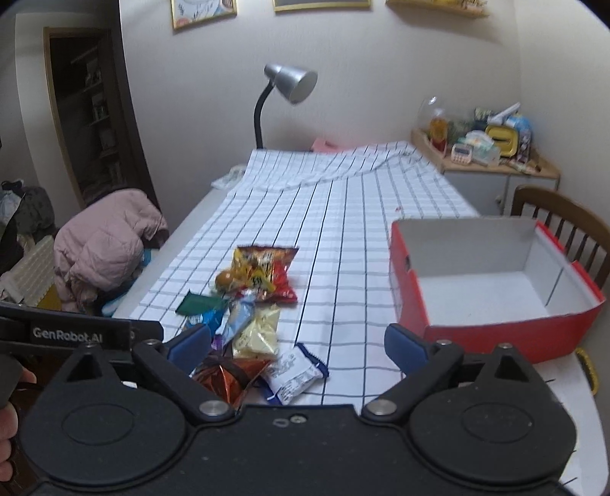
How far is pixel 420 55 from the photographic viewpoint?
87.6 cm

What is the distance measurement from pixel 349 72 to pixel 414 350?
1.184 m

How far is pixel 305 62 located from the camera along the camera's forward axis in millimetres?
951

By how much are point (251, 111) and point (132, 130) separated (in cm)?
190.5

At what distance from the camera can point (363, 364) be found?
0.332m

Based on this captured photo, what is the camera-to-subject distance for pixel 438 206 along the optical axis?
656 millimetres

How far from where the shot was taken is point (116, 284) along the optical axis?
0.923 m

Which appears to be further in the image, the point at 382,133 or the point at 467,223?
the point at 382,133

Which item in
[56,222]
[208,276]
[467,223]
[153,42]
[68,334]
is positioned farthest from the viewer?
[56,222]

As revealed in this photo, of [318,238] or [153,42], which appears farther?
[153,42]

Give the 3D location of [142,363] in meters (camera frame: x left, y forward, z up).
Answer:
(0.047, 0.071, -0.031)

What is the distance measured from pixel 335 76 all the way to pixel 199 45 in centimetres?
60.0

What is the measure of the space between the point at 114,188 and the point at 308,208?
10.331 ft

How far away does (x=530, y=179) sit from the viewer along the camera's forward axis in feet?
2.599

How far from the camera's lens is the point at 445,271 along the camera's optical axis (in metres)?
0.437

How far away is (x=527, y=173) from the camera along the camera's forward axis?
783 mm

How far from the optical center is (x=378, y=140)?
1117mm

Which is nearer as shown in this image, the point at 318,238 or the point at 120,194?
the point at 318,238

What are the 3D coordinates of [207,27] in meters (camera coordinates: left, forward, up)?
(0.391, 0.852, 0.983)

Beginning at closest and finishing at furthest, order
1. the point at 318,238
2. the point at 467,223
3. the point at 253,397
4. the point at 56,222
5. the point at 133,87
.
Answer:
1. the point at 253,397
2. the point at 467,223
3. the point at 318,238
4. the point at 133,87
5. the point at 56,222

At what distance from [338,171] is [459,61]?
791 millimetres

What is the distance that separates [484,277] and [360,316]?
24.2cm

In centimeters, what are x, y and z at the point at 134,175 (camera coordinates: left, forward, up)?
(170.4, 248.4, 86.8)
